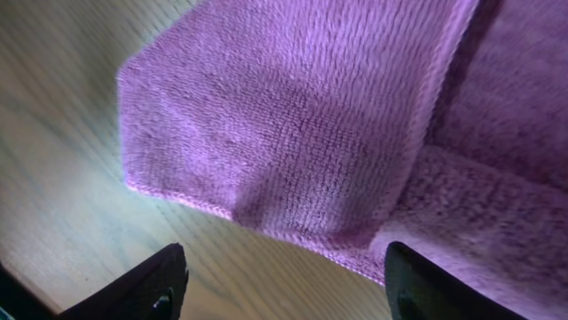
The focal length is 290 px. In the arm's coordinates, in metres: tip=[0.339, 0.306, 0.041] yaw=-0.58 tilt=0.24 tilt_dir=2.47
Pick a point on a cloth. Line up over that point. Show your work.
Cloth: pixel (293, 116)
Going straight down, the gripper lands at: (306, 190)
Error right in the picture ≈ -0.003 m
Error up in the picture ≈ 0.041 m
Picture right, in the arm's axes = (cos(yaw), sin(yaw)) = (cos(-0.58), sin(-0.58)) = (0.836, -0.548)
Picture up, in the arm's axes = (-sin(yaw), cos(yaw)) = (0.548, 0.836)
Move = error right × picture right + error up × picture up = -0.003 × (0.836, -0.548) + 0.041 × (0.548, 0.836) = (0.020, 0.036) m
New position = tip + move = (0.339, 0.306) + (0.020, 0.036) = (0.359, 0.342) m
Length of the move = √(0.020² + 0.036²) = 0.041 m
Lined up before moving (within 0.02 m)? 0.041 ≥ 0.02, so no
